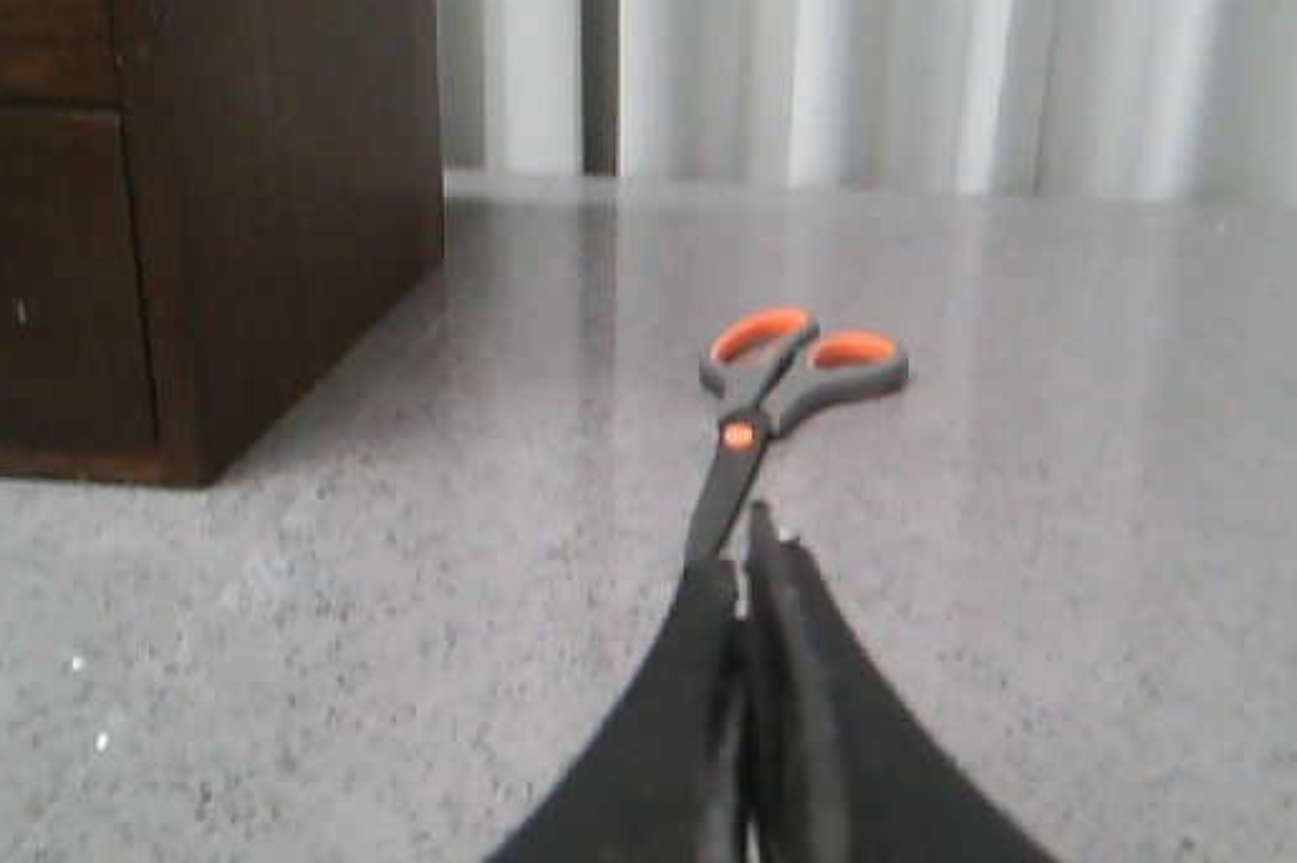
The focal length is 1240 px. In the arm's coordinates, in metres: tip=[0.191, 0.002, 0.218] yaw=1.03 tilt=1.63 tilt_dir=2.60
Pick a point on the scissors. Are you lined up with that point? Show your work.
Scissors: at (780, 392)
Spot straight below the gripper: below the picture
Offset right in the picture ~ 0.013 m
Offset up in the picture ~ 0.319 m
Picture right, in the arm's axes = (cos(yaw), sin(yaw)) = (cos(1.03), sin(1.03)) = (0.515, 0.857)
Picture up, in the arm's axes = (-sin(yaw), cos(yaw)) = (-0.857, 0.515)
Move = offset right * picture right + offset up * picture up = 0.013 * (0.515, 0.857) + 0.319 * (-0.857, 0.515) = (-0.267, 0.175) m
New position = tip + move = (0.191, 0.002) + (-0.267, 0.175) = (-0.076, 0.177) m
Length of the move = sqrt((-0.267)**2 + 0.175**2) = 0.319 m
Lined up (within 0.02 m)? 0.319 >= 0.02, so no
